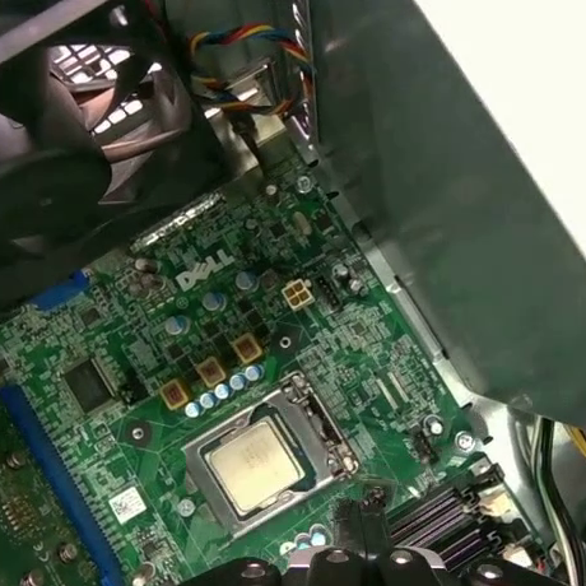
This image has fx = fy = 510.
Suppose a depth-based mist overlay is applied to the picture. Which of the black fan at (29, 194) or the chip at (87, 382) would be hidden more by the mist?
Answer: the chip
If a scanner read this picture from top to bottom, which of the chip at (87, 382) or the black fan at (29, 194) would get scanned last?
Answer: the chip
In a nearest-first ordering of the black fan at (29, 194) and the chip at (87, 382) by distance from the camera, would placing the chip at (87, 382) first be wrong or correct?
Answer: wrong
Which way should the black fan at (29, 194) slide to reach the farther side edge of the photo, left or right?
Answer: right
